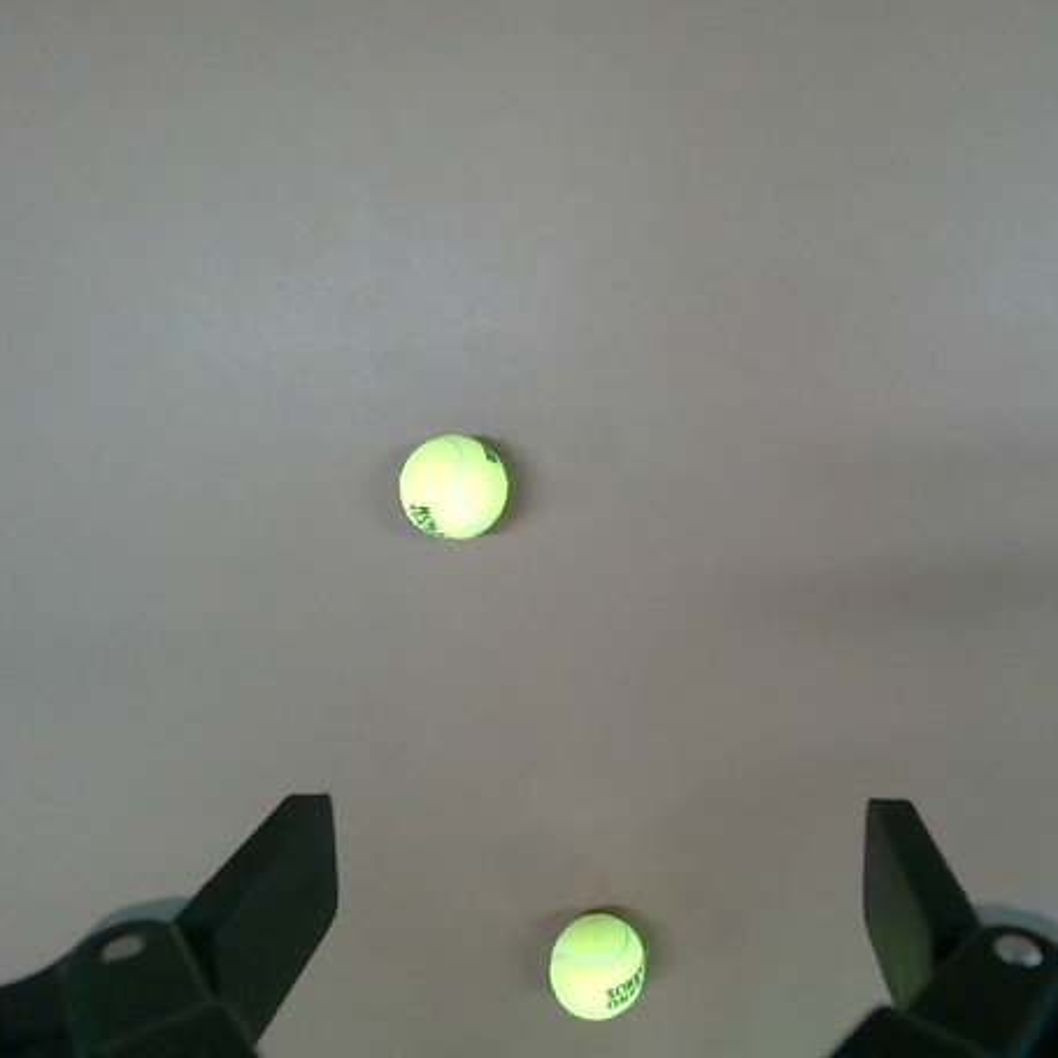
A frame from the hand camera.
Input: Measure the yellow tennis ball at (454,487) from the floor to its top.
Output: 58 millimetres
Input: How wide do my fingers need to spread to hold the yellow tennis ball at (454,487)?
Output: 67 millimetres
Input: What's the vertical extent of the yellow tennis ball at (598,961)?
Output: 60 millimetres
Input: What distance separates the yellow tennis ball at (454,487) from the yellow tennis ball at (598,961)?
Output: 343 millimetres
